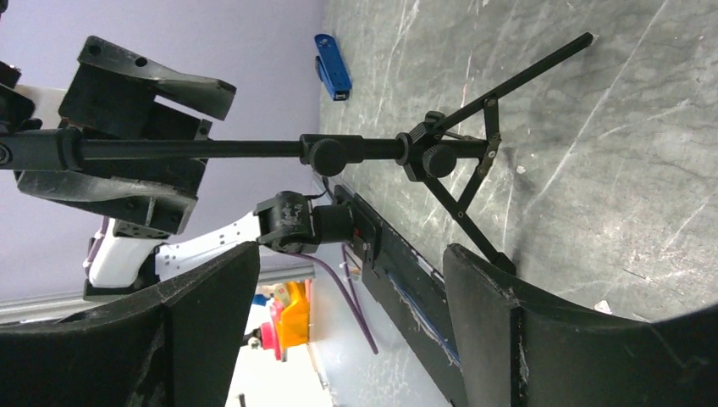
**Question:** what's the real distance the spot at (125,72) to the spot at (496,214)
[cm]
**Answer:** 29.1 cm

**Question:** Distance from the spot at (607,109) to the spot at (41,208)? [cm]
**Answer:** 89.1 cm

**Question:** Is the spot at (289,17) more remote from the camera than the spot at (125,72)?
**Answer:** yep

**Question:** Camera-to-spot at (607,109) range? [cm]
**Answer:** 20.9 cm

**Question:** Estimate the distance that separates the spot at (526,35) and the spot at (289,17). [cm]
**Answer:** 59.3 cm

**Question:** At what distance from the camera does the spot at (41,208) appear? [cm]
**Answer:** 68.6 cm

